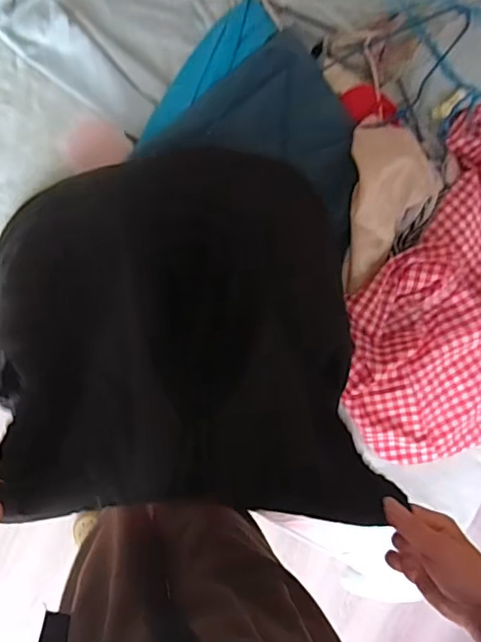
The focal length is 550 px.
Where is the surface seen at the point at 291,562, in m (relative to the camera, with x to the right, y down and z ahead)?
(0.115, 0.557, 1.237)

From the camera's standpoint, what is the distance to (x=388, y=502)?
20.12 inches

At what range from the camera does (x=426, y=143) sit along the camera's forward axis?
3.143 ft

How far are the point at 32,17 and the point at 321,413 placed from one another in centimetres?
73.4

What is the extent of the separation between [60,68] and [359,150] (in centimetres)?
47.4

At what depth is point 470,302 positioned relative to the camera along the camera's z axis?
0.854 metres

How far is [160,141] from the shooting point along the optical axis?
84.9cm

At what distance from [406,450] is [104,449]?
1.791 feet

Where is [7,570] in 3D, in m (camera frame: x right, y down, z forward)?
(-0.502, 0.539, 1.097)

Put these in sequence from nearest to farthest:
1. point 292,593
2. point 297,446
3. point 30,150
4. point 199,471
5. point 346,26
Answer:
point 199,471 < point 297,446 < point 292,593 < point 30,150 < point 346,26

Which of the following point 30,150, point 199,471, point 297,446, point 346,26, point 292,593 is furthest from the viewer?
point 346,26

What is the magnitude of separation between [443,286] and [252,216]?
33.3 centimetres

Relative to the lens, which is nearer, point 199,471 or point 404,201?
point 199,471

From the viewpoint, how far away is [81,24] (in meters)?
0.860

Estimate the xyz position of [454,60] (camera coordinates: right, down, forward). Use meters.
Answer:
(0.337, -0.412, 0.963)

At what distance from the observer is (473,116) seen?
0.983m

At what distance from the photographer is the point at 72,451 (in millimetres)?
496

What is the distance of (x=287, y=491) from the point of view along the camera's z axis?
0.528 m

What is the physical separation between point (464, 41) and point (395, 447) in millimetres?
655

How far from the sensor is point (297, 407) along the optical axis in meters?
0.567

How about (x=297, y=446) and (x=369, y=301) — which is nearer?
(x=297, y=446)

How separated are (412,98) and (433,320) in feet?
1.191

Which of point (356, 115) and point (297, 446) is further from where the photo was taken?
point (356, 115)
